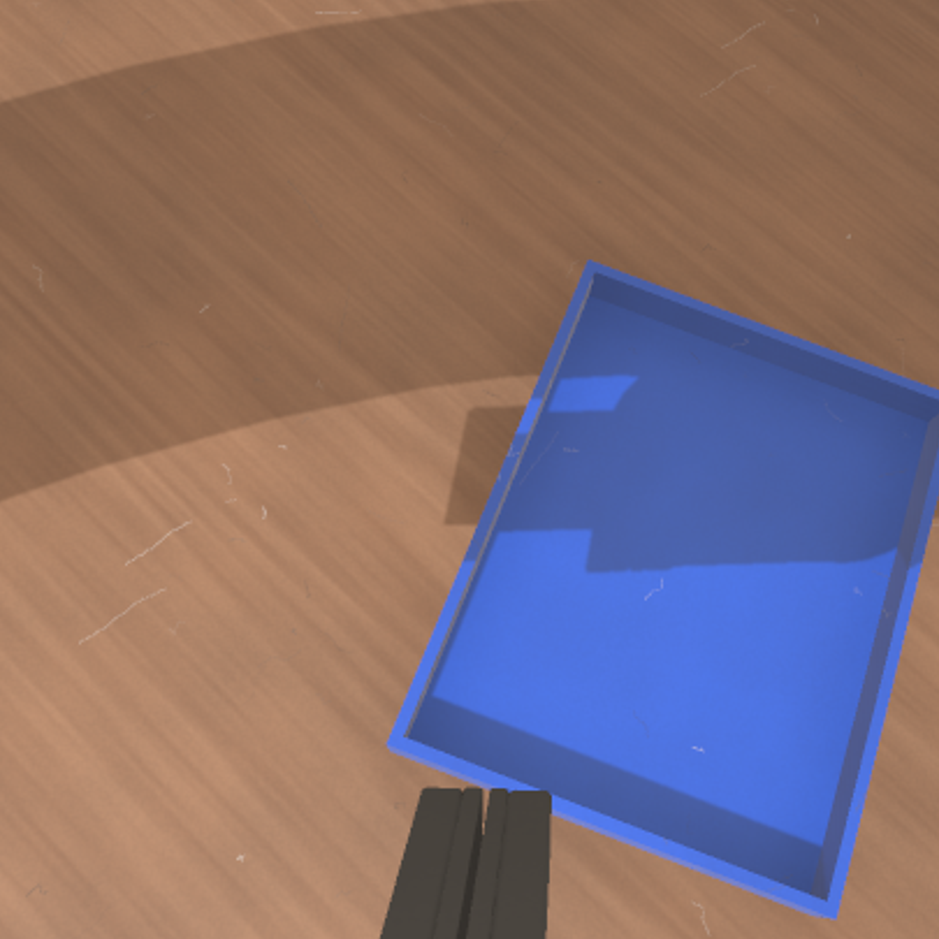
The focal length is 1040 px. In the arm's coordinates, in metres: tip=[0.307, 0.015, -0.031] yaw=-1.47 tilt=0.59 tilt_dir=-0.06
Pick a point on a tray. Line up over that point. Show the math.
Tray: at (689, 590)
Where the gripper would land: (474, 832)
Gap right in the picture ≈ 0.041 m
Gap up in the picture ≈ 0.047 m
Picture right, in the arm's axes = (cos(yaw), sin(yaw)) = (cos(-1.47), sin(-1.47)) = (0.101, -0.995)
Picture up, in the arm's axes = (-sin(yaw), cos(yaw)) = (0.995, 0.101)
Move = gap right × picture right + gap up × picture up = 0.041 × (0.101, -0.995) + 0.047 × (0.995, 0.101) = (0.051, -0.036) m
Goal = tip + move = (0.307, 0.015) + (0.051, -0.036) = (0.358, -0.021) m
Length of the move = √(0.051² + (-0.036)²) = 0.062 m
Already lined up (within 0.02 m)? 0.062 ≥ 0.02, so no
